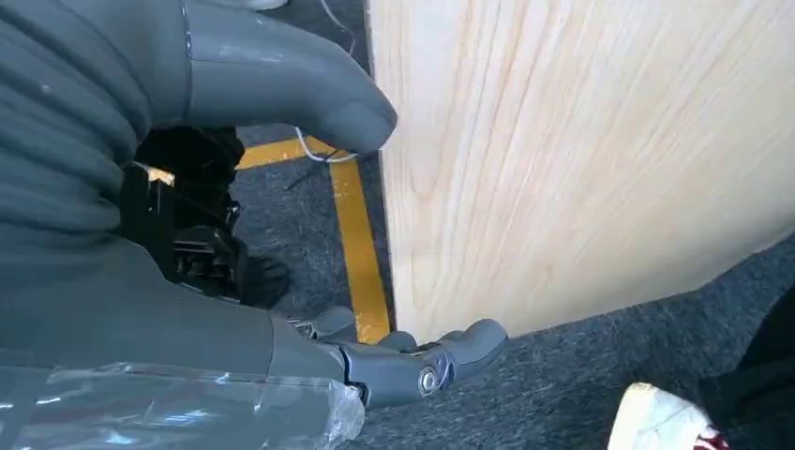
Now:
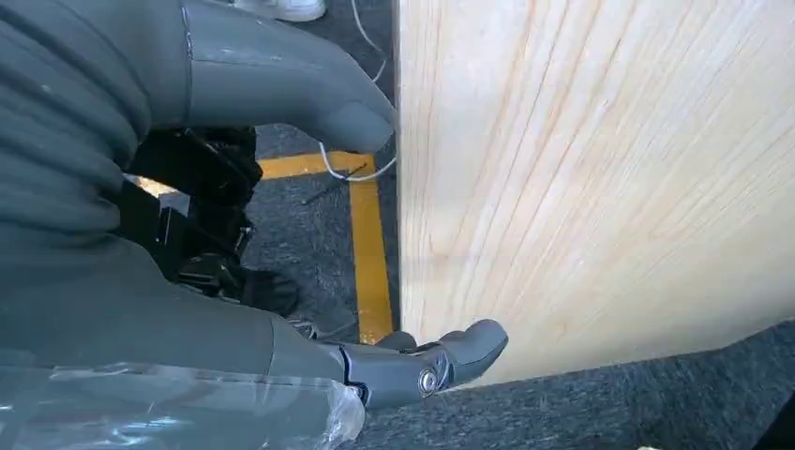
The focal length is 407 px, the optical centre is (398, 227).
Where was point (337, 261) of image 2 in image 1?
[325, 240]
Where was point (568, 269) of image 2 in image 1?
[544, 207]
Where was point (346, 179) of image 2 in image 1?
[326, 161]
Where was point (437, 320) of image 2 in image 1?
[425, 271]
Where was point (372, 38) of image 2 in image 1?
[342, 22]
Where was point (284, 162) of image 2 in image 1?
[263, 149]
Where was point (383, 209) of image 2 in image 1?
[366, 187]
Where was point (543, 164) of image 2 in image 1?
[507, 90]
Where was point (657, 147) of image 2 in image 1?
[611, 67]
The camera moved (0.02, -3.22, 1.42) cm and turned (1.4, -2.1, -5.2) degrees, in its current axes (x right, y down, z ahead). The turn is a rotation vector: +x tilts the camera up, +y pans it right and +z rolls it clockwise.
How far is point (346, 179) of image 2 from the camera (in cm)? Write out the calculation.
In image 1: (326, 161)
Lens distortion: small
Without the rotation = (326, 161) rotated by (-1.4, 2.1, 5.2) degrees = (347, 166)
Shift in y = 166 - 179 = -13 px
Pixels from centre = 166 - 227 = -61 px
Depth = (focal length × move down - pixels from centre × move ahead) / shift = (407 × (-3.22) - (-61) × 1.42) / (-13) = (-1310.54 - (-86.62)) / (-13) = -1223.92 / (-13) = 94.1 cm
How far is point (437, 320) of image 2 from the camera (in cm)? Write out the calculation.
In image 1: (425, 271)
Lens distortion: small
Without the rotation = (425, 271) rotated by (-1.4, 2.1, 5.2) degrees = (436, 284)
Shift in y = 284 - 320 = -36 px
Pixels from centre = 284 - 227 = 57 px
Depth = (focal length × move down - pixels from centre × move ahead) / shift = (407 × (-3.22) - 57 × 1.42) / (-36) = (-1310.54 - 80.94) / (-36) = -1391.48 / (-36) = 38.7 cm
